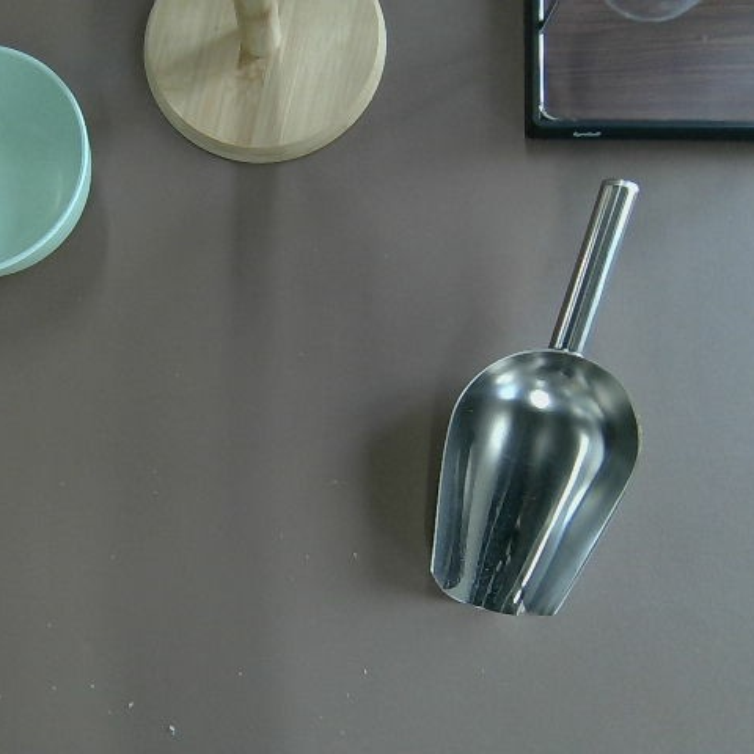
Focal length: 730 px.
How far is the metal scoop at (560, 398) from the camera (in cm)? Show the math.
Actual size ≈ 8.3 cm
Endpoints: (490, 366), (640, 435)
Size in pixels = √((640 − 490)² + (435 − 366)²) = 165 px
Distance from the camera = focal length × actual size / size in pixels = 730 × 8.3 / 165 = 36.7 cm
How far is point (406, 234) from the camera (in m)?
0.437
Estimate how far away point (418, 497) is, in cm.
41.7
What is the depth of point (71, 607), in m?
0.421
